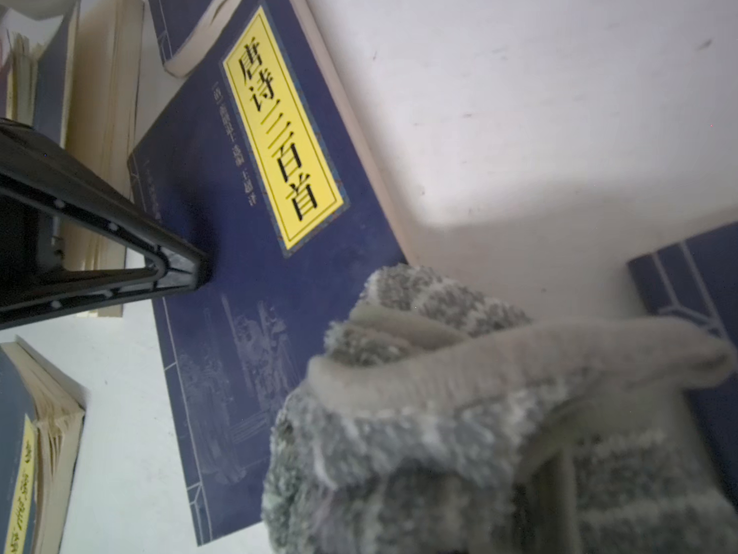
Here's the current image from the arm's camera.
Between point x=23, y=456 and point x=430, y=4, the one that lies farther from the camera is point x=23, y=456.
Between point x=69, y=450 and point x=528, y=187, the distance is 28.8 centimetres.
In this image, the depth of the yellow title label near x=293, y=163 is roughly 13.3 centimetres.
